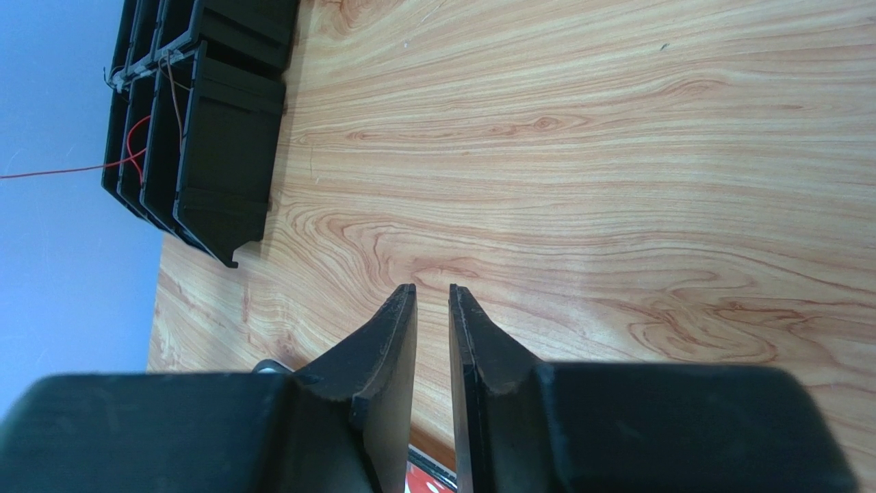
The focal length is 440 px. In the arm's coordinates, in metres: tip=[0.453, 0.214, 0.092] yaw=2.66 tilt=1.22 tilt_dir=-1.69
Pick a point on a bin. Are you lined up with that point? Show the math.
Bin: pixel (222, 144)
Spot straight below the gripper: (543, 303)
Gap right in the picture ~ -0.258 m
Gap up in the picture ~ 0.140 m
Picture right, in the arm's axes = (cos(yaw), sin(yaw)) = (cos(2.66), sin(2.66)) = (-0.886, 0.463)
Picture up, in the arm's axes = (-sin(yaw), cos(yaw)) = (-0.463, -0.886)
Move = gap right * picture right + gap up * picture up = -0.258 * (-0.886, 0.463) + 0.140 * (-0.463, -0.886) = (0.164, -0.243) m
New position = tip + move = (0.453, 0.214) + (0.164, -0.243) = (0.617, -0.029) m
Length of the move = sqrt(0.164**2 + (-0.243)**2) = 0.293 m
Lined up (within 0.02 m)? 0.293 >= 0.02, so no
